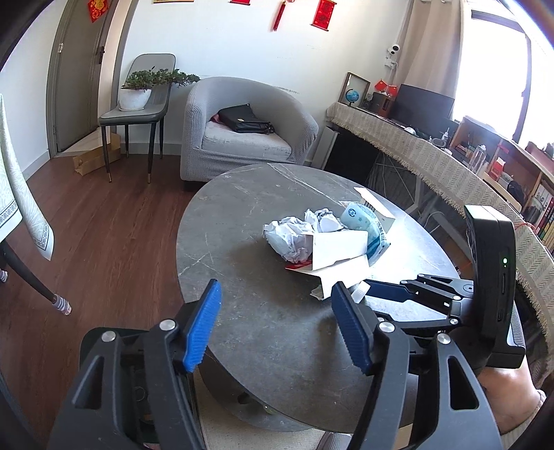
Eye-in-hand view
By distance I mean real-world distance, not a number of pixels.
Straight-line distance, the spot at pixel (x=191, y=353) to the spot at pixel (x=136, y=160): 1.732 m.
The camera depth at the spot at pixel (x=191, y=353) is 0.067 m.
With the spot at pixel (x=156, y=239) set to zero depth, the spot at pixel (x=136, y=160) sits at 0.484 m.
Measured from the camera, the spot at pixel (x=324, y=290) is 0.174 m away.
